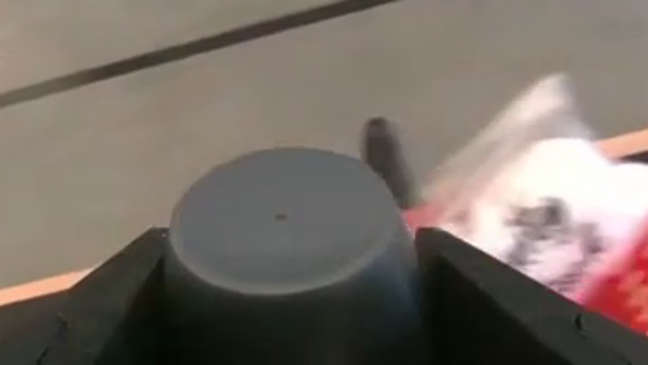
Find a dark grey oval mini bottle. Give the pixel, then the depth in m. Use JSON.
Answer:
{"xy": [282, 235], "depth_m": 0.086}

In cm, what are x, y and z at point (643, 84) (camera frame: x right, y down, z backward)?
(75.4, -23.6, -152.3)

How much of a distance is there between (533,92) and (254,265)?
125 mm

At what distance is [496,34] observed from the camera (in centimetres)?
171.8

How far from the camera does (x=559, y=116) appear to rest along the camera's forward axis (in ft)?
0.600

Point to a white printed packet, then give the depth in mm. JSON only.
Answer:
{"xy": [539, 202], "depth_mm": 195}

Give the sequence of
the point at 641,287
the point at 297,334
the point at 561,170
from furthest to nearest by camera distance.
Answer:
the point at 641,287 > the point at 561,170 > the point at 297,334

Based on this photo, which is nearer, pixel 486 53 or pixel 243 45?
pixel 486 53

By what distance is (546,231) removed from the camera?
0.648 feet

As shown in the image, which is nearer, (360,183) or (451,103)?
(360,183)

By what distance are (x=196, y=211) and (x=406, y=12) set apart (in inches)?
72.92

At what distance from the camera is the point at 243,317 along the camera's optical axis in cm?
7.9

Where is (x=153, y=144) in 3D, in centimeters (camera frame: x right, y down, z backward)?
(-47.9, -10.7, -164.8)

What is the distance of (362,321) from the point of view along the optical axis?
83 mm

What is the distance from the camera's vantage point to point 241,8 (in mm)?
2011

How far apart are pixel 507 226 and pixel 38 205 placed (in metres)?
1.589

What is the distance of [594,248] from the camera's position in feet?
0.684

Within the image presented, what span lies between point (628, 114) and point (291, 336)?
1564 millimetres

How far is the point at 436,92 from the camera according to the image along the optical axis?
1609 mm
